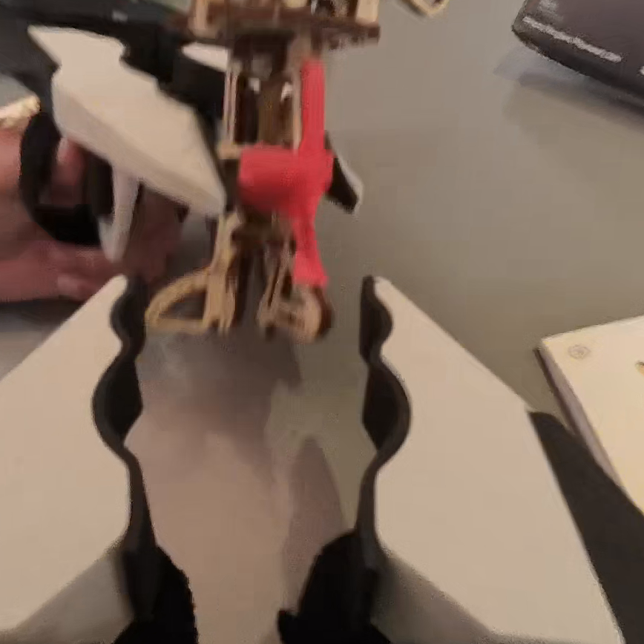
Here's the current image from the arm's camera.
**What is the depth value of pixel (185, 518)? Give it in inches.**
I'd estimate 8.2 in.

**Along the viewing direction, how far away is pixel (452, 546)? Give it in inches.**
I'd say 2.9 in.

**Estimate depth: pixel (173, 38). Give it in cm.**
I'd say 21.3 cm.

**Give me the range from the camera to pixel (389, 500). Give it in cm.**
Somewhere near 7.8 cm.

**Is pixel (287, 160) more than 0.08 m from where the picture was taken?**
yes

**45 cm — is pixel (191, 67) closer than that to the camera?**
yes

